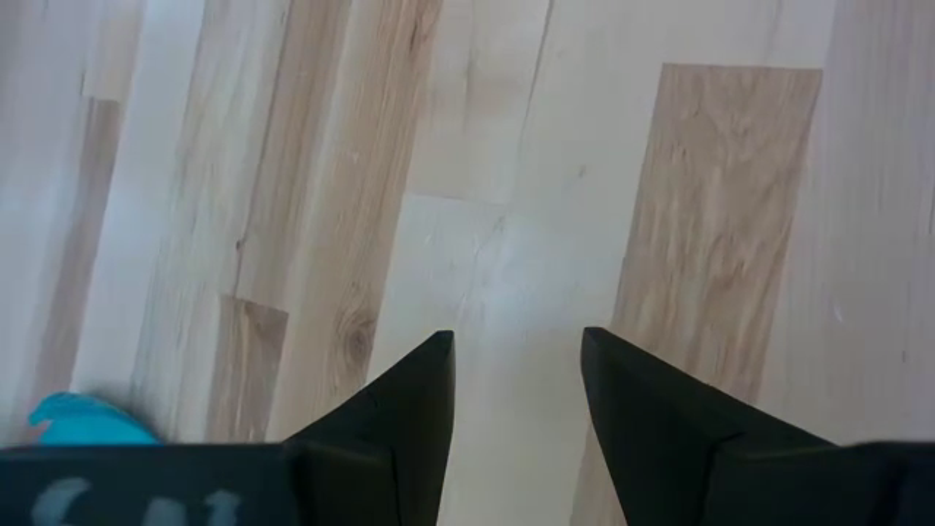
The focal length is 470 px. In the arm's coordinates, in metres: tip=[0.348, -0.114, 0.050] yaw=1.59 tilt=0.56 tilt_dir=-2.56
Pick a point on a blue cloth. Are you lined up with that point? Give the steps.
Blue cloth: at (89, 422)
Where the gripper would land: (554, 341)
Gap right in the image ≈ -0.214 m
Gap up in the image ≈ -0.039 m
Image right, in the arm's axes = (cos(yaw), sin(yaw)) = (cos(1.59), sin(1.59)) = (-0.019, 1.000)
Image up, in the arm's axes = (-sin(yaw), cos(yaw)) = (-1.000, -0.019)
Move = gap right × image right + gap up × image up = -0.214 × (-0.019, 1.000) + (-0.039) × (-1.000, -0.019) = (0.043, -0.213) m
New position = tip + move = (0.348, -0.114) + (0.043, -0.213) = (0.391, -0.327) m
Distance to move = √(0.043² + (-0.213)²) = 0.217 m
Lined up (within 0.02 m)? 0.217 ≥ 0.02, so no
